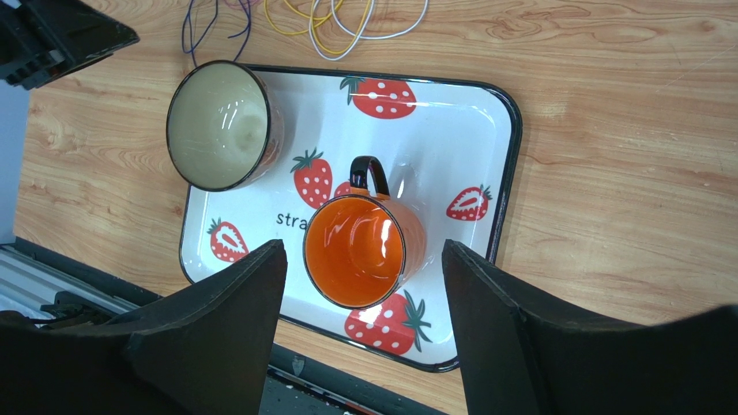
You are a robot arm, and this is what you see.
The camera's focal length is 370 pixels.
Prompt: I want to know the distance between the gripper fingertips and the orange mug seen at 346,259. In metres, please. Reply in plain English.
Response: Measured at the fingertips, my distance to the orange mug seen at 346,259 is 0.207 metres.

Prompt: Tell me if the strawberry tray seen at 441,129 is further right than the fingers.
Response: yes

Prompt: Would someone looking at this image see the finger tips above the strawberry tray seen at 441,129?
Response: No.

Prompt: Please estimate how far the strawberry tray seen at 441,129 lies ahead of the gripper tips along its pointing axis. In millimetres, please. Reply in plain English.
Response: The axial distance from the jaws to the strawberry tray seen at 441,129 is 195 millimetres.

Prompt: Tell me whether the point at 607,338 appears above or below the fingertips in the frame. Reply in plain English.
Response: The point at 607,338 appears below the fingertips in the frame.

